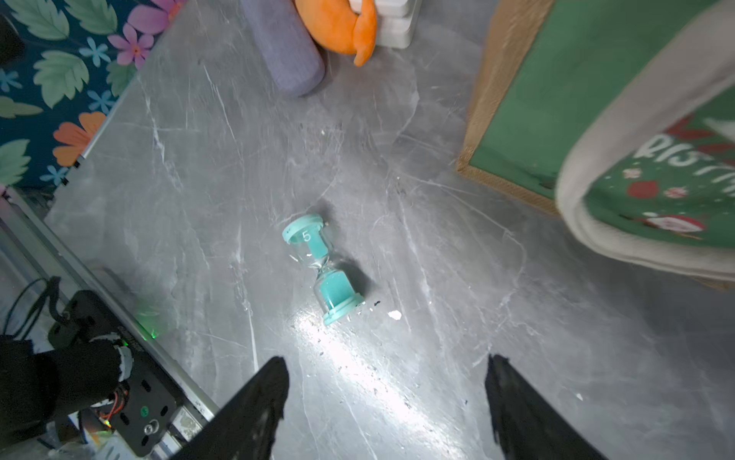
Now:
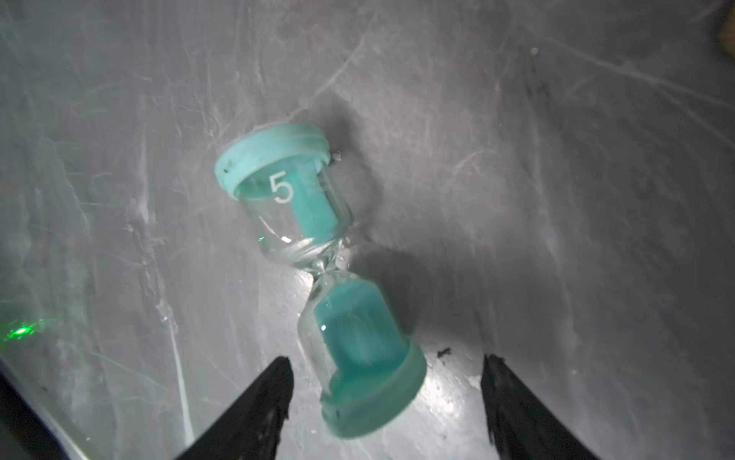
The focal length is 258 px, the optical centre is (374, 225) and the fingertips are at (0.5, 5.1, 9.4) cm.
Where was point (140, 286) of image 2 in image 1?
[234, 294]
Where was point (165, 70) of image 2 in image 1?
[251, 195]
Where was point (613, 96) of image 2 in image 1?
[427, 191]
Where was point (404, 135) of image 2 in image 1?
[353, 212]
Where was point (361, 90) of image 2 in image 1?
[335, 197]
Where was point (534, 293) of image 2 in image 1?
[409, 270]
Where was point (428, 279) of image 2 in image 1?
[367, 271]
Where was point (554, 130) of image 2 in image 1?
[409, 205]
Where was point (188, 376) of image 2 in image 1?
[257, 338]
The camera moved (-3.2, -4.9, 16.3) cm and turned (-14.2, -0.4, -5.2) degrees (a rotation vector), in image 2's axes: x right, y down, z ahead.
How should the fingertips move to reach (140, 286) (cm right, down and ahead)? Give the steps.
In image 1: (234, 294)
Lens distortion: small
Without the rotation = (234, 294) rotated by (14.2, 0.4, 5.2) degrees = (238, 216)
Shift in x = 238 - 140 = 98 px
Pixels from centre = 238 - 374 = -136 px
Depth = (focal length * move right - pixels from centre * move ahead) / shift = (258 * (-3.2) - (-136) * 16.3) / 98 = (-825.6 - (-2216.8)) / 98 = 1391.2 / 98 = 14.2 cm
Right of the camera ≈ -12.9 cm
Down from the camera ≈ 3.1 cm
From the fingertips = (right, down, depth) - fingertips = (-12.9, 3.1, 14.2) - (0.5, 5.1, 9.4) = (-13.4, -2.0, 4.8) cm
Between the fingers? no
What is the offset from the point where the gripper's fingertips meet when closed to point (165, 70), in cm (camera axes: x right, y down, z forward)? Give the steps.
In image 1: (251, 195)
Lens distortion: small
Without the rotation = (251, 195) rotated by (14.2, 0.4, 5.2) degrees = (251, 115)
Shift in x = 251 - 165 = 86 px
Pixels from centre = 251 - 374 = -123 px
Depth = (focal length * move right - pixels from centre * move ahead) / shift = (258 * (-3.2) - (-123) * 16.3) / 86 = (-825.6 - (-2004.9)) / 86 = 1179.3 / 86 = 13.7 cm
Right of the camera ≈ -11.2 cm
Down from the camera ≈ -7.7 cm
From the fingertips = (right, down, depth) - fingertips = (-11.2, -7.7, 13.7) - (0.5, 5.1, 9.4) = (-11.7, -12.8, 4.3) cm
Between the fingers? no
